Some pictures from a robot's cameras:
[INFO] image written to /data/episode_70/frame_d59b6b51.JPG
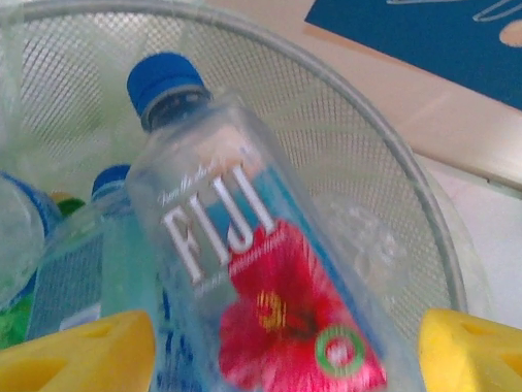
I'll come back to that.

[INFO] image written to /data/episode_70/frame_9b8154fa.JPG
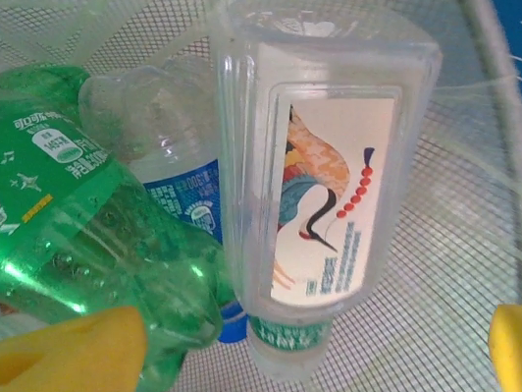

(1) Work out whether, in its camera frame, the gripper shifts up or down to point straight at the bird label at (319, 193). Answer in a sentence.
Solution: Nudge it up.
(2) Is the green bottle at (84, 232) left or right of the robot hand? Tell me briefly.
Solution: From what I can see, left.
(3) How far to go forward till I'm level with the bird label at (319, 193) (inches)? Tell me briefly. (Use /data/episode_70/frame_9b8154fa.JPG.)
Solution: 1.1 inches ahead.
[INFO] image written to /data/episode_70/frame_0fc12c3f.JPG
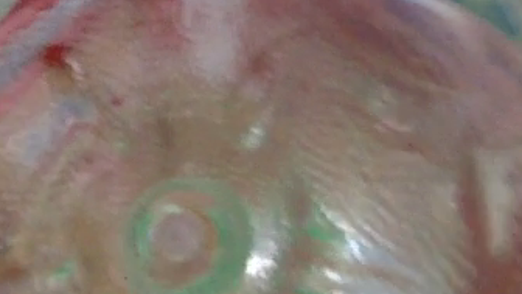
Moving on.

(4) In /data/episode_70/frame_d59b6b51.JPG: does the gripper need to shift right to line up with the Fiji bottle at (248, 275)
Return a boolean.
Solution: false
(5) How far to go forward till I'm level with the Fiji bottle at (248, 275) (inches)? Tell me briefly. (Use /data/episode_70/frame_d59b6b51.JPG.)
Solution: The Fiji bottle at (248, 275): 1.0 inches.
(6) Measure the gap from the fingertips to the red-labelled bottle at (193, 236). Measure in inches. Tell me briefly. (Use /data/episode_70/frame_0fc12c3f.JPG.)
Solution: Roughly 1.2 inches.
